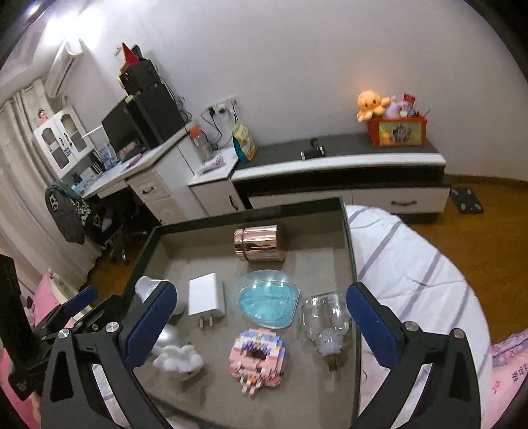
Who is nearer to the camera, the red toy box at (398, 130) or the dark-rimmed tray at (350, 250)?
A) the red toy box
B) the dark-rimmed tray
B) the dark-rimmed tray
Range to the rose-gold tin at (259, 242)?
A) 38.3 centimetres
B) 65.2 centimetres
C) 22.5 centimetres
C) 22.5 centimetres
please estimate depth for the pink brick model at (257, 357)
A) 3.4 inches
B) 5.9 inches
B) 5.9 inches
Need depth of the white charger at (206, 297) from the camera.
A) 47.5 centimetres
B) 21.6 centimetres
B) 21.6 centimetres
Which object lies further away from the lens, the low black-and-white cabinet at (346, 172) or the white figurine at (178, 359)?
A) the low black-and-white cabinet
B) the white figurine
A) the low black-and-white cabinet
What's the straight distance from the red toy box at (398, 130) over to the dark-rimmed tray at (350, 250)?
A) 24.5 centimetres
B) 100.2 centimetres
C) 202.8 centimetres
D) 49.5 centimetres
B) 100.2 centimetres
